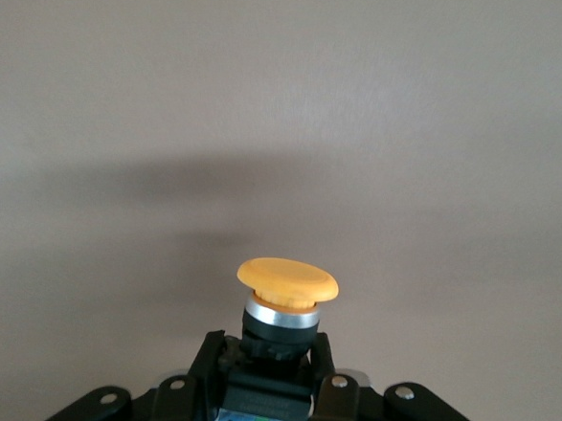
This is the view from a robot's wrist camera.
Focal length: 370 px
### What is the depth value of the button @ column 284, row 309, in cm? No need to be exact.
14 centimetres

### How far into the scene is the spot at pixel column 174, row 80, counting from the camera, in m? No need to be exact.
0.25 metres

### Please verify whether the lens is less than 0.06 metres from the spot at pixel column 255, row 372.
no

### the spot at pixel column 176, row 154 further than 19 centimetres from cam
yes

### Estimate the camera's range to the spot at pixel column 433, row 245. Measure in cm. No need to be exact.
27 centimetres

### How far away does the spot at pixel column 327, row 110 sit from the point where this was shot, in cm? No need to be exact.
25 centimetres

